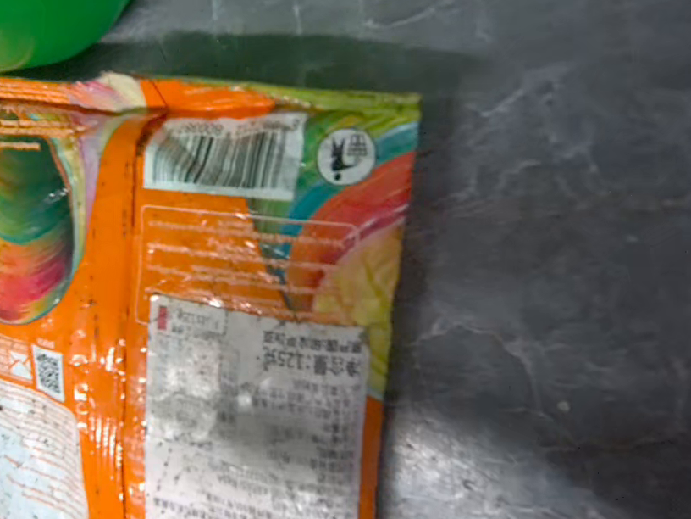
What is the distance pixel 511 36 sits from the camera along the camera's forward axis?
112mm

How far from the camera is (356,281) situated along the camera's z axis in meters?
0.114

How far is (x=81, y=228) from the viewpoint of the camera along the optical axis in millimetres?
127

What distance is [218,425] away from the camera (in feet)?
0.403

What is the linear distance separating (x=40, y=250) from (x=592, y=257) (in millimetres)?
122

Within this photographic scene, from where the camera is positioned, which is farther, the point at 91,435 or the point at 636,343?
the point at 91,435

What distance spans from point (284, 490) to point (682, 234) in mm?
88

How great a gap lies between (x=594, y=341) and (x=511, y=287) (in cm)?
1.7

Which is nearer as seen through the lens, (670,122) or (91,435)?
(670,122)

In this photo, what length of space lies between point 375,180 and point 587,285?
0.043m

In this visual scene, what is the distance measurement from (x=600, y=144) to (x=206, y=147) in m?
0.075

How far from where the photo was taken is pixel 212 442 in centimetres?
12.4

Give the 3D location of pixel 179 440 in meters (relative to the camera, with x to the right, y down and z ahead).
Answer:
(-0.038, 0.038, 0.126)

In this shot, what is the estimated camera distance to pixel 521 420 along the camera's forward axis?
0.393 feet

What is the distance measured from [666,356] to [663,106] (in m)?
0.041

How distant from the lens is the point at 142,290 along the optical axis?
0.403 feet

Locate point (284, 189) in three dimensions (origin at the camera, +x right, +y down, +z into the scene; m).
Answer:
(-0.013, -0.013, 0.112)

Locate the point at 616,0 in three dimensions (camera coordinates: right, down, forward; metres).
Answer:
(0.045, -0.042, 0.106)

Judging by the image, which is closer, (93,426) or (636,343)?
(636,343)

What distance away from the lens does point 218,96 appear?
0.118 m

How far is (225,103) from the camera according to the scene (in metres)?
0.118
